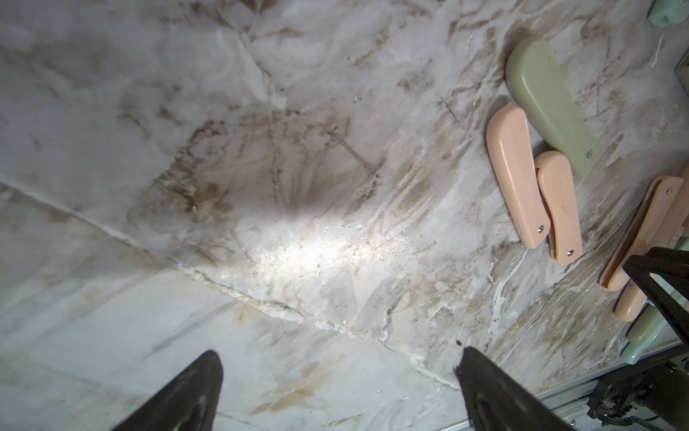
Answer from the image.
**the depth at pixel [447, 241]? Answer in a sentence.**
The depth is 0.162 meters.

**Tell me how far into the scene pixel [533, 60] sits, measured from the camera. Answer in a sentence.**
Pixel [533, 60] sits about 0.123 meters away.

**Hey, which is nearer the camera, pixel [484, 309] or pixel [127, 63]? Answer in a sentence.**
Pixel [127, 63] is in front.

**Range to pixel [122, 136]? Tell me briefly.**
Close to 0.097 meters.

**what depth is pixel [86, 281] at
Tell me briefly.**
Around 0.112 meters.

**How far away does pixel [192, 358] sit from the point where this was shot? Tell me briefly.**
Depth: 0.140 meters.

